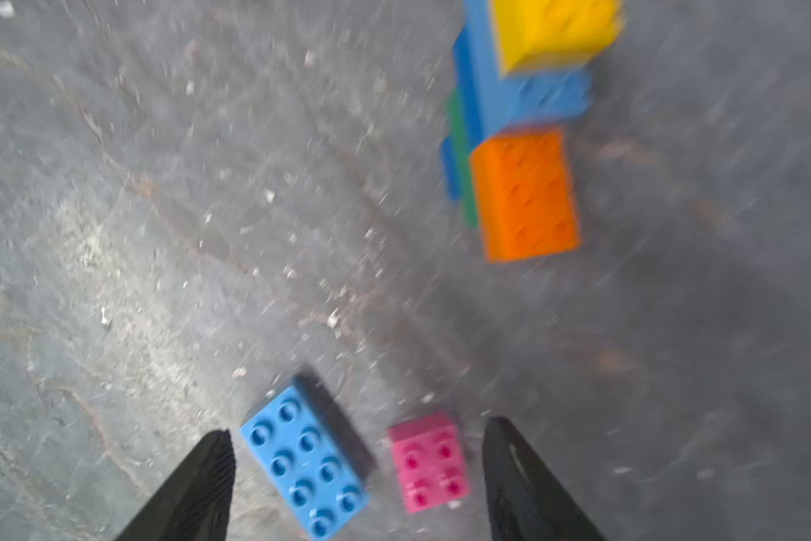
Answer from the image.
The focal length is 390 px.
The pink lego brick at (434, 481) sits 187 mm from the camera.
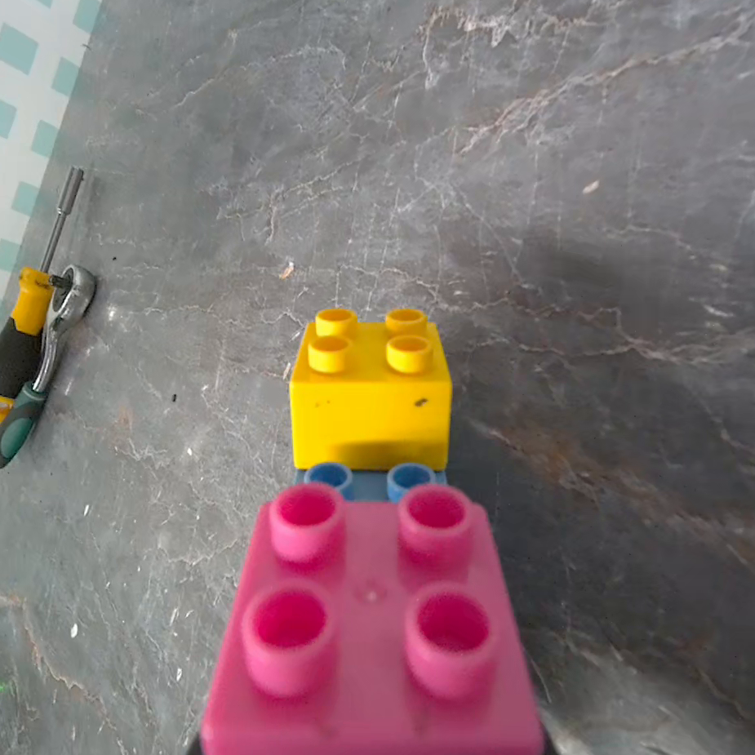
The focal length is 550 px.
The yellow-handled screwdriver at (14, 354) sits 389 mm from the camera.
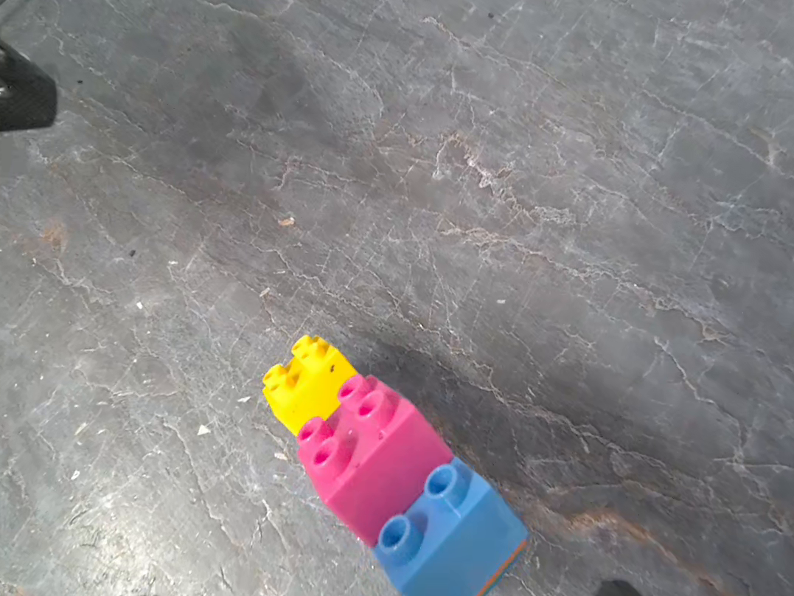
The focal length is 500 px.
The yellow brick at (301, 384) sits 180 mm from the camera.
